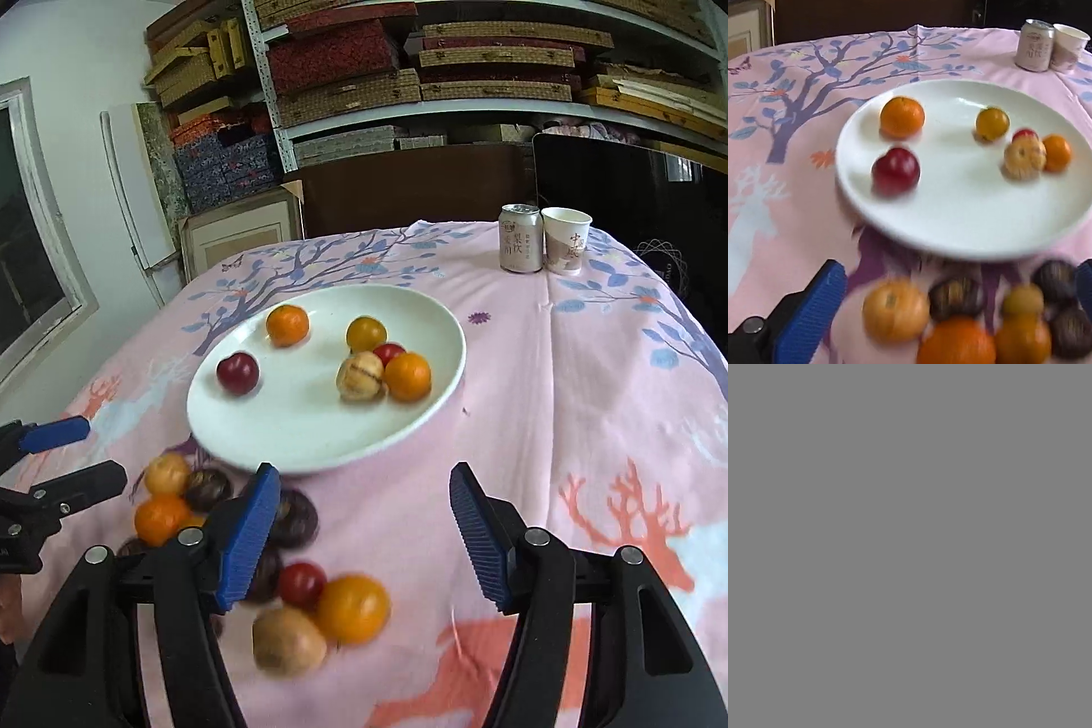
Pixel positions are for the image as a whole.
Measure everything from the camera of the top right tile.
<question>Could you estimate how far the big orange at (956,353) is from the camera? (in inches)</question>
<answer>It's 5.6 inches away.</answer>
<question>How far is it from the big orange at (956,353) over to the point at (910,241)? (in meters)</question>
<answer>My estimate is 0.081 meters.</answer>
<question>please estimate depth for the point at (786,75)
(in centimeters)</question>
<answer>Its depth is about 47.4 centimeters.</answer>
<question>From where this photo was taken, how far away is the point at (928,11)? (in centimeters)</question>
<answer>Maybe 109.0 centimeters.</answer>
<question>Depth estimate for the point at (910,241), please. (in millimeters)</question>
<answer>200 millimeters.</answer>
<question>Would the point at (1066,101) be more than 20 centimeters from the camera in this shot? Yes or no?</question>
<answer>Yes.</answer>
